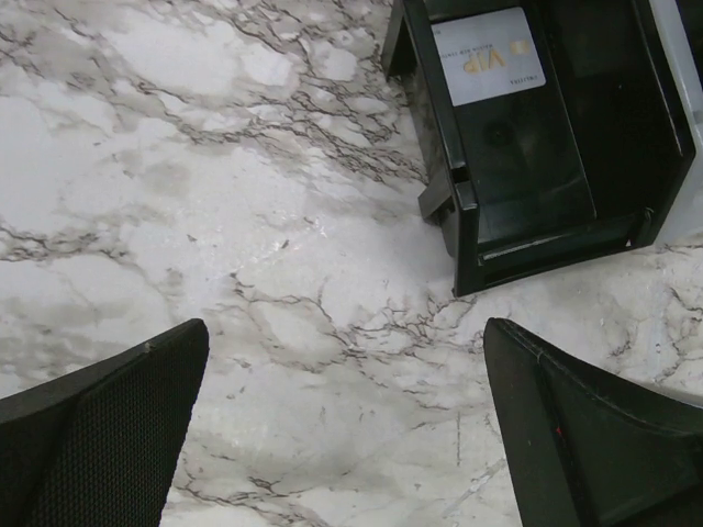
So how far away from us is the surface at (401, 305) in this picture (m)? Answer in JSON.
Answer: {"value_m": 0.29}
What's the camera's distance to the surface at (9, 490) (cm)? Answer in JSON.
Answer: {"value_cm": 7}
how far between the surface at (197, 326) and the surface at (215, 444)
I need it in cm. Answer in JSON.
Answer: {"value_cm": 16}
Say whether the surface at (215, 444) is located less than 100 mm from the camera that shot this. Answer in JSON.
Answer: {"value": false}
